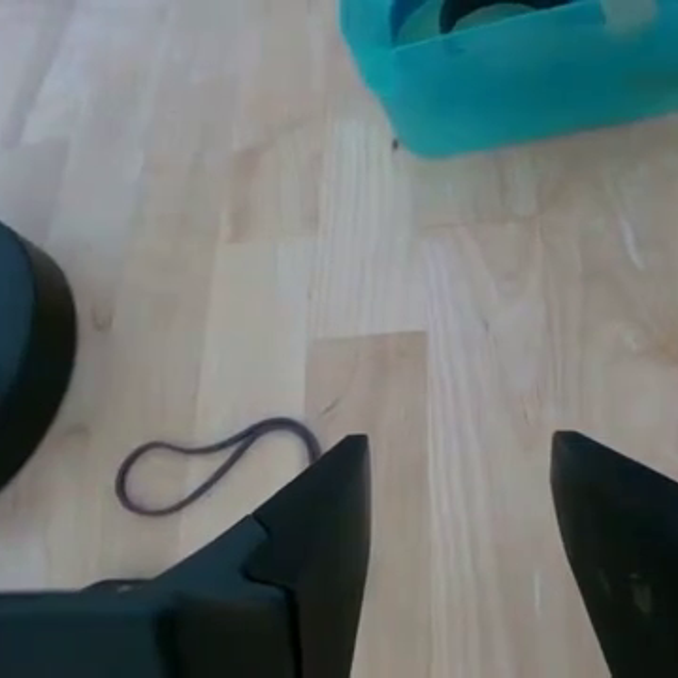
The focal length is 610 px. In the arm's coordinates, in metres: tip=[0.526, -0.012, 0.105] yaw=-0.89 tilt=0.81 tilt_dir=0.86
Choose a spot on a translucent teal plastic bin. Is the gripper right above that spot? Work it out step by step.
Translucent teal plastic bin: at (532, 76)
Spot straight below the gripper: (492, 536)
Error right in the picture ~ 0.027 m
Error up in the picture ~ 0.151 m
Picture right, in the arm's axes = (cos(yaw), sin(yaw)) = (cos(-0.89), sin(-0.89)) = (0.629, -0.777)
Picture up, in the arm's axes = (-sin(yaw), cos(yaw)) = (0.777, 0.629)
Move = error right * picture right + error up * picture up = 0.027 * (0.629, -0.777) + 0.151 * (0.777, 0.629) = (0.134, 0.074) m
Goal = tip + move = (0.526, -0.012) + (0.134, 0.074) = (0.660, 0.062) m
Distance to move = sqrt(0.134**2 + 0.074**2) = 0.153 m
Lined up (within 0.02 m)? 0.153 >= 0.02, so no
